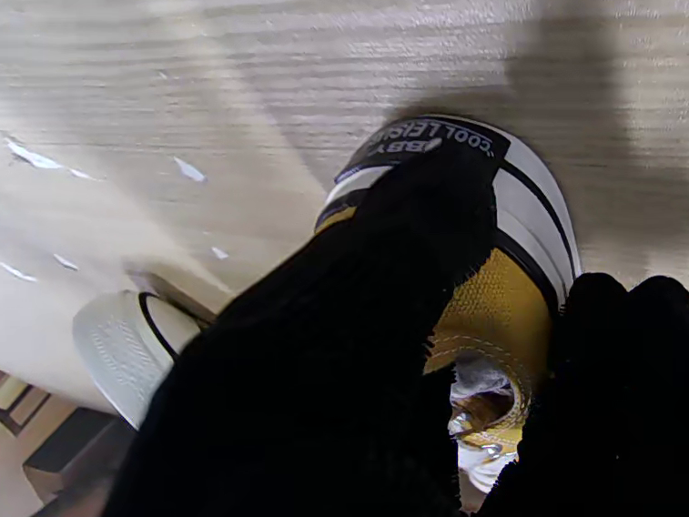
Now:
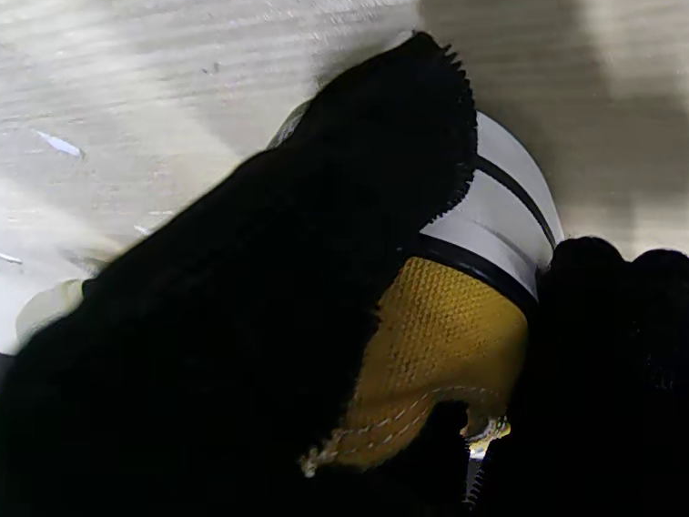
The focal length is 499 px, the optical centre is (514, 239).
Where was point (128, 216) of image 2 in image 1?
[210, 236]
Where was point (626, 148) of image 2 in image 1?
[662, 231]
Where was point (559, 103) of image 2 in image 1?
[618, 191]
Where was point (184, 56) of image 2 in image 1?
[338, 120]
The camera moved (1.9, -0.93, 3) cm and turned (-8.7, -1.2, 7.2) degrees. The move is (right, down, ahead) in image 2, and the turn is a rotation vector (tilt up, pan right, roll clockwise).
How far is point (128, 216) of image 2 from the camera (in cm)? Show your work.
Same point in image 1: (210, 236)
Lens distortion: small
Corrected for the turn = (210, 236) rotated by (8.7, 1.2, -7.2) degrees = (219, 198)
Shift in x = 219 - 128 = 91 px
Pixels from centre = 219 - 514 = -295 px
Depth = (focal length * move right - pixels from centre * move ahead) / shift = (499 * 1.9 - (-295) * 3) / 91 = (948.1 - (-885)) / 91 = 1833.1 / 91 = 20.1 cm
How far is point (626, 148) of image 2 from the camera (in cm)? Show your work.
Same point in image 1: (662, 231)
Lens distortion: small
Corrected for the turn = (662, 231) rotated by (8.7, 1.2, -7.2) degrees = (669, 135)
Shift in x = 669 - 626 = 43 px
Pixels from centre = 669 - 514 = 155 px
Depth = (focal length * move right - pixels from centre * move ahead) / shift = (499 * 1.9 - 155 * 3) / 43 = (948.1 - 465) / 43 = 483.1 / 43 = 11.2 cm
